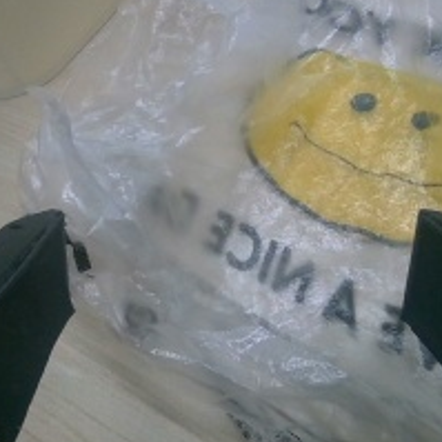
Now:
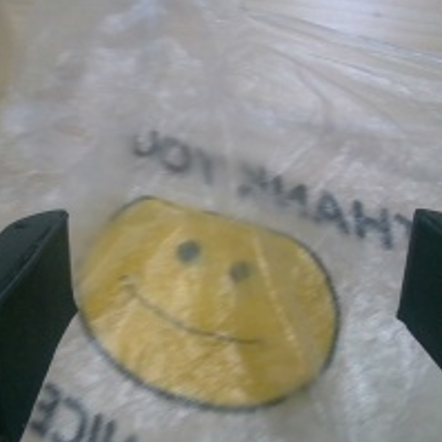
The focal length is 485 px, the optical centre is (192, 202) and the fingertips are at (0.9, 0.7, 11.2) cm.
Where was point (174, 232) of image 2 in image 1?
[347, 84]
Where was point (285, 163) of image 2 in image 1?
out of view
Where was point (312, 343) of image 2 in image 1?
out of view
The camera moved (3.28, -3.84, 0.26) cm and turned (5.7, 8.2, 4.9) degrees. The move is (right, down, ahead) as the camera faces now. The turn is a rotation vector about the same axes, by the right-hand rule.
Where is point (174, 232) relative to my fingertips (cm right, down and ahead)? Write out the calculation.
Match in image 1: (347, 84)
Lens distortion: small
Without the rotation = (347, 84) rotated by (-5.7, -8.2, -4.9) degrees = (263, 128)
Parallax in y = 128 - 232 = -104 px
Pixels from centre = 128 - 202 = -74 px
Depth = (focal length * move down - pixels from centre * move ahead) / parallax = (485 * (-3.84) - (-74) * 0.26) / (-104) = (-1862.4 - (-19.24)) / (-104) = -1843.16 / (-104) = 17.7 cm
Right of the camera = (x - centre x) * depth / focal length = (174 - 192) * 17.7 / 485 = -0.7 cm
Down from the camera = (y - centre y) * depth / focal length = (232 - 202) * 17.7 / 485 = 1.1 cm
Offset = (right, down, depth) - fingertips = (-0.7, 1.1, 17.7) - (0.9, 0.7, 11.2) = (-1.6, 0.4, 6.5) cm
Between the fingers? no
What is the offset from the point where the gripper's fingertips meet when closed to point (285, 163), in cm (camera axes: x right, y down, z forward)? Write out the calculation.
Match in image 1: out of view, so can't triangulate
Depth: about 19.2 cm
Right of the camera = (x - centre x) * depth / focal length = (285 - 192) * 19.2 / 485 = 3.7 cm
Down from the camera = (y - centre y) * depth / focal length = (163 - 202) * 19.2 / 485 = -1.5 cm
Offset = (right, down, depth) - fingertips = (3.7, -1.5, 19.2) - (0.9, 0.7, 11.2) = (2.8, -2.2, 8.0) cm
Between the fingers? no
